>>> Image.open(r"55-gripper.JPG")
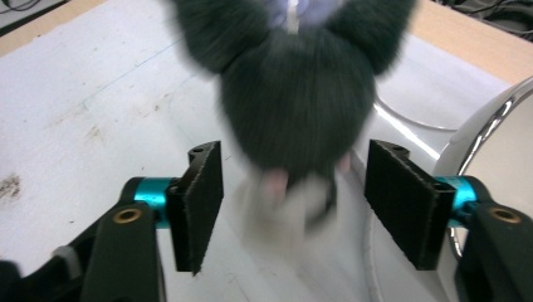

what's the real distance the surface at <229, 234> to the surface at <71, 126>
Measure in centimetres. ~17.5 cm
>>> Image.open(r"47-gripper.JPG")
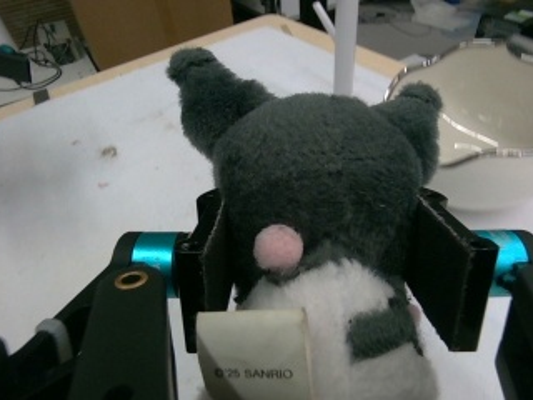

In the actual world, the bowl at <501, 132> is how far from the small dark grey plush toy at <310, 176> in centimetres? ~28.6 cm
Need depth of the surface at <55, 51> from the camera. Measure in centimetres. ~197.5 cm
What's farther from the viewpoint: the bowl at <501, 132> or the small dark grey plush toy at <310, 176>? The bowl
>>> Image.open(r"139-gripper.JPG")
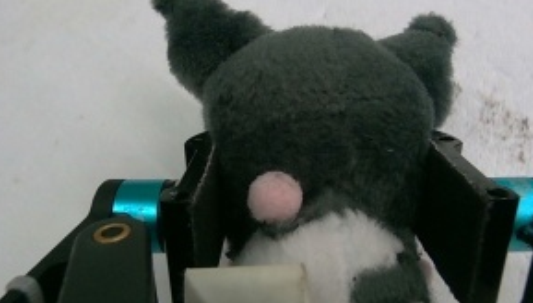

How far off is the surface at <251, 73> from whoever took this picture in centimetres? ~7.6 cm
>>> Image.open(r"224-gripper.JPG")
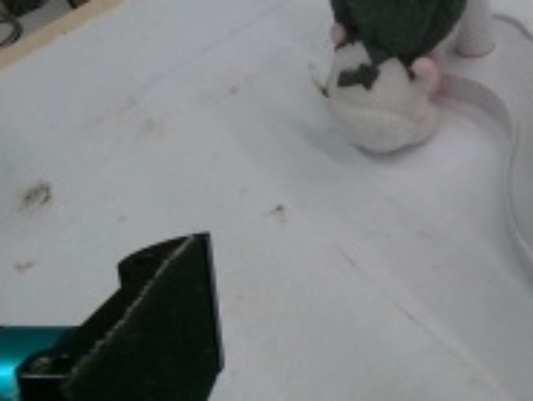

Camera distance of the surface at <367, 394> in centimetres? ~22.4 cm
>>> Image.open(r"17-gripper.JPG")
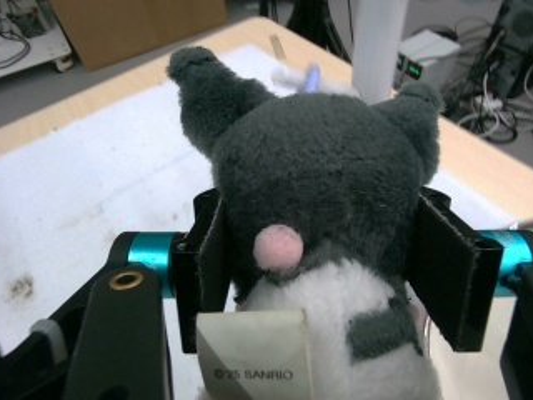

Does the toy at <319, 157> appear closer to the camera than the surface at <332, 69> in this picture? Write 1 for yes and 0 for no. 1
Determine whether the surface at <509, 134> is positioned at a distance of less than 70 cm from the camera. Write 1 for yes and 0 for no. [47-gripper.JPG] 1
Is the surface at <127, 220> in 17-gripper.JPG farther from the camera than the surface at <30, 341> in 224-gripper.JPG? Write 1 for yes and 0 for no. 1
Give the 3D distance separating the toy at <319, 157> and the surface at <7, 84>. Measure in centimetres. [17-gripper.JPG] ~214.9 cm
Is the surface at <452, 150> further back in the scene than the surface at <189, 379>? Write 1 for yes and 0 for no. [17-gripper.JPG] 1
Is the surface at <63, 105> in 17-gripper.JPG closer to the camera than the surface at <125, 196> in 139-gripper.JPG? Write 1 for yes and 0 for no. 0
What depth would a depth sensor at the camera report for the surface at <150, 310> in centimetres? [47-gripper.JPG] ~5.8 cm
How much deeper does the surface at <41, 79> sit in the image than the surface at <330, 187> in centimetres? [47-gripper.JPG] ~181.8 cm
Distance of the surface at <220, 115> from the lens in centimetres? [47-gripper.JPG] ~8.9 cm
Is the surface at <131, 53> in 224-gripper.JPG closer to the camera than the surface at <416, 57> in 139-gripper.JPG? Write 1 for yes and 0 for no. 0
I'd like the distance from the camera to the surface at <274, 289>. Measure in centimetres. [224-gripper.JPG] ~27.5 cm
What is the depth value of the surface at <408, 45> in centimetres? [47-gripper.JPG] ~192.3 cm
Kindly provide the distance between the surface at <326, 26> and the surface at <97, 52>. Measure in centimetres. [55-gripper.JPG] ~26.7 cm
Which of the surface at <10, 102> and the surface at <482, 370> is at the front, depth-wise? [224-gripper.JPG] The surface at <482, 370>
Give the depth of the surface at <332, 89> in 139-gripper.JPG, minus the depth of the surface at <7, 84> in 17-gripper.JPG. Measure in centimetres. -167.5 cm
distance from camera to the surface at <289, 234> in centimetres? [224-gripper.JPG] ~29.5 cm
